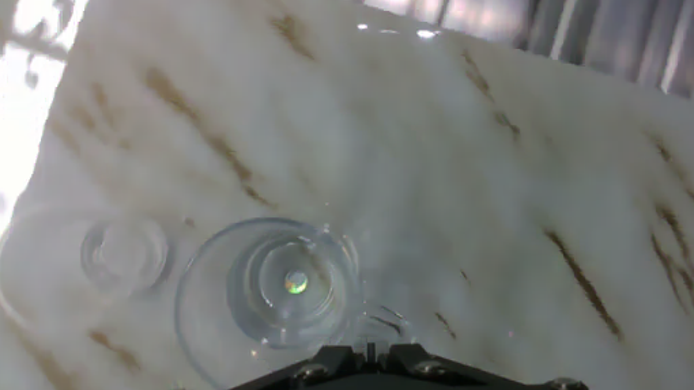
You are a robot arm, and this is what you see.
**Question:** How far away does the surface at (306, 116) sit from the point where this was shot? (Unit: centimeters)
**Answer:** 43.1 cm

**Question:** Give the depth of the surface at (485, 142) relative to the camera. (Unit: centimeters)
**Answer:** 42.6 cm

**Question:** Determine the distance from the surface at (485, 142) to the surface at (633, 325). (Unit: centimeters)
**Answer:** 16.5 cm

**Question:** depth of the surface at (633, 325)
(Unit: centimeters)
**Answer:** 42.3 cm

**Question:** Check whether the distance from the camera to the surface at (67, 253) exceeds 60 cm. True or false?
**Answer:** false

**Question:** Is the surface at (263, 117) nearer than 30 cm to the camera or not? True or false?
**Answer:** false

